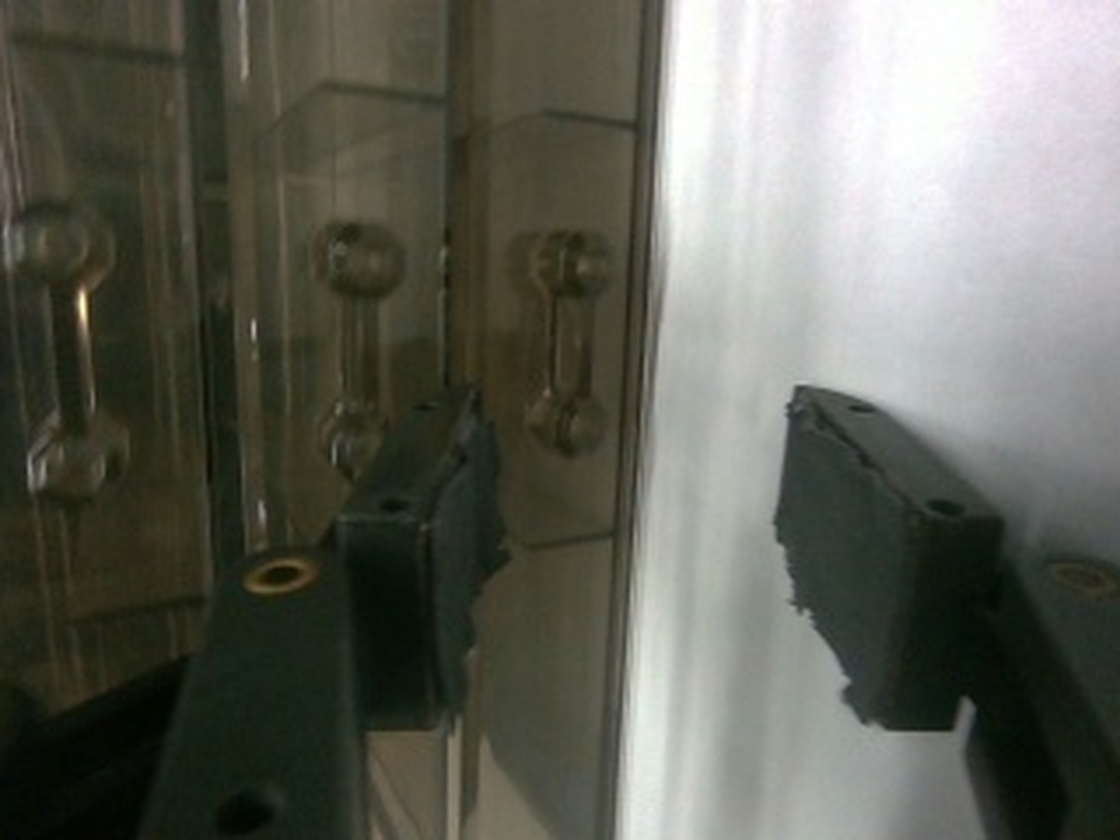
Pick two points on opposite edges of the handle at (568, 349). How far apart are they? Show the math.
Actual size ≈ 3.7 cm
Edge pixels: (568, 232), (568, 456)
Size in pixels = 456 - 232 = 224 px
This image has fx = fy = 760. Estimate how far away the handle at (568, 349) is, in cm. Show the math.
Depth = focal length * actual size / size in pixels = 760 * 3.7 / 224 = 12.6 cm
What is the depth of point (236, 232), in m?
0.097
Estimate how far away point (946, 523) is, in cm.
6.2
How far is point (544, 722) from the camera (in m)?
0.139
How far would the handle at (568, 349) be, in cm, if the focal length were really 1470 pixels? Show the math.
Depth = focal length * actual size / size in pixels = 1470 * 3.7 / 224 = 24.3 cm
